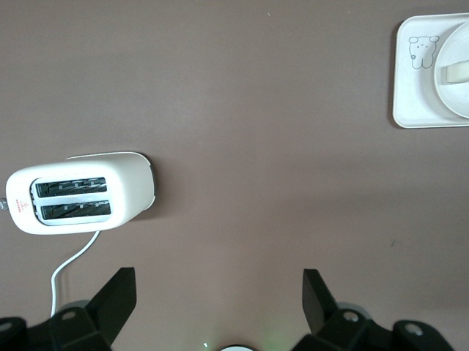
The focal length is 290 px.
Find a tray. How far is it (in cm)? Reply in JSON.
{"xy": [412, 99], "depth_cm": 59.4}
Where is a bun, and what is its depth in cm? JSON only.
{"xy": [456, 73], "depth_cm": 57.9}
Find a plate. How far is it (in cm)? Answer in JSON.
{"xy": [456, 99], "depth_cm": 59.0}
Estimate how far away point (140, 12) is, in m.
0.589
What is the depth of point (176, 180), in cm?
64.5
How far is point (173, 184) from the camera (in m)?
0.647
